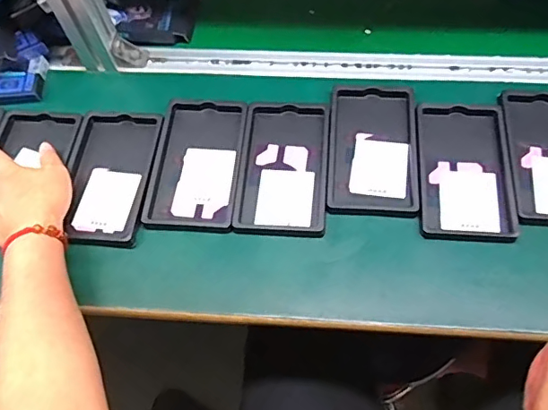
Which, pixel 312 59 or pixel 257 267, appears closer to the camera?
pixel 257 267

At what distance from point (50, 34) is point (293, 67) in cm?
31.5

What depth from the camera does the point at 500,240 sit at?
490 millimetres

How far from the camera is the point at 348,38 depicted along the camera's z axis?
0.651 meters

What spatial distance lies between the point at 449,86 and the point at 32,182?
0.466 m

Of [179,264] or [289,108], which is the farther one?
[289,108]

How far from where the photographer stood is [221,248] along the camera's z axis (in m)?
0.525

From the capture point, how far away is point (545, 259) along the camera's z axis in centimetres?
48.2

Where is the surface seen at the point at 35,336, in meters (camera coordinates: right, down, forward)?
(-0.185, 0.102, 0.401)

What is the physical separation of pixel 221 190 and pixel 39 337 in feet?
0.734

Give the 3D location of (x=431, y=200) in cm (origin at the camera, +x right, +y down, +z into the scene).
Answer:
(16.2, -0.5, 51.9)

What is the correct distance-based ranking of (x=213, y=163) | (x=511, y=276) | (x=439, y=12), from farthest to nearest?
1. (x=439, y=12)
2. (x=213, y=163)
3. (x=511, y=276)

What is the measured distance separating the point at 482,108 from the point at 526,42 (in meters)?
0.136

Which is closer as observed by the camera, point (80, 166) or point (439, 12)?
point (80, 166)

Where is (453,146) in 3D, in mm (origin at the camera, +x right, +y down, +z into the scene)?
(193, -63, 544)

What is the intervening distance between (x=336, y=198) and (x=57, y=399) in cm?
30.4

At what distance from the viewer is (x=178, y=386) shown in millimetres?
1173

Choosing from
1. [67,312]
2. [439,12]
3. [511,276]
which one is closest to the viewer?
[67,312]

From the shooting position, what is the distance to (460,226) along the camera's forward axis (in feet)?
1.658

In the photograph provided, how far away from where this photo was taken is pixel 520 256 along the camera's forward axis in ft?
1.590

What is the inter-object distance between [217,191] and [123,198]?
100mm

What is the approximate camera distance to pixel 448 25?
74.5cm

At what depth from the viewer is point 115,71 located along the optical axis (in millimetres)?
633
